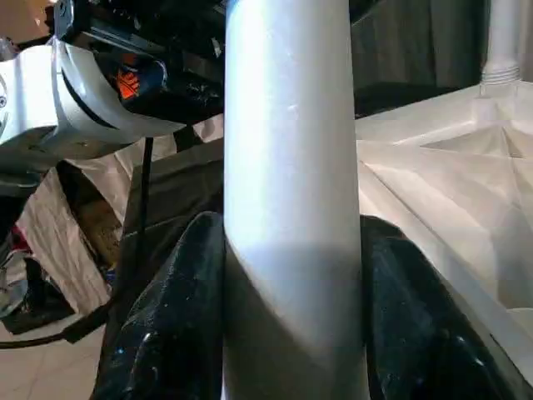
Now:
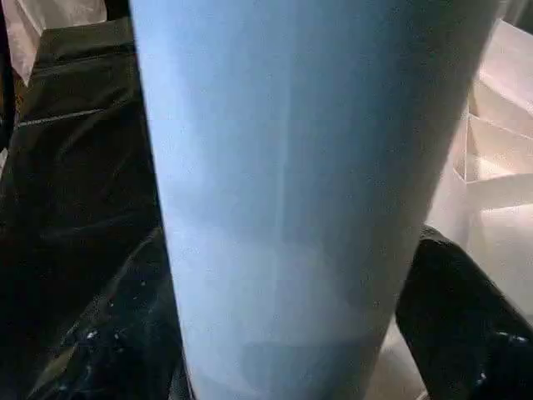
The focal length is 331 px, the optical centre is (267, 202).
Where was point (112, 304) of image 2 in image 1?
on the gripper
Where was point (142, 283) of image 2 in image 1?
on the gripper
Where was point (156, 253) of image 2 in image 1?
on the gripper
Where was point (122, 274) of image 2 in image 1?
on the gripper
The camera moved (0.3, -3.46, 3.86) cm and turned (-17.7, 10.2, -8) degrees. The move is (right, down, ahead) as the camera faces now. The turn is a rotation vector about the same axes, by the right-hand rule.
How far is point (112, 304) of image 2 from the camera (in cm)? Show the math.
Same point in image 1: it moves with the camera, so can't triangulate
Depth ≈ 6.5 cm
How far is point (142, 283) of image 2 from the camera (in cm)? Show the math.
Same point in image 1: it moves with the camera, so can't triangulate
Depth ≈ 7.0 cm
